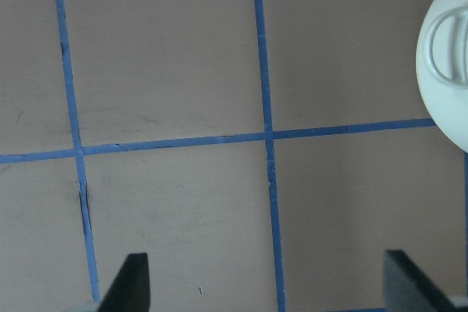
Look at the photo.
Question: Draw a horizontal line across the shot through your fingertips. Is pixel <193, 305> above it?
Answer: no

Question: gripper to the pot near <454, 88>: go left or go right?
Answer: right

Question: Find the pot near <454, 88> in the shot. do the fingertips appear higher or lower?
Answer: lower

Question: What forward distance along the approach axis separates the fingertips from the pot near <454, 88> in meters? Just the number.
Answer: 0.190

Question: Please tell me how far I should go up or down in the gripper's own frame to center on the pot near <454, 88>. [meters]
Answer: 0.069 up

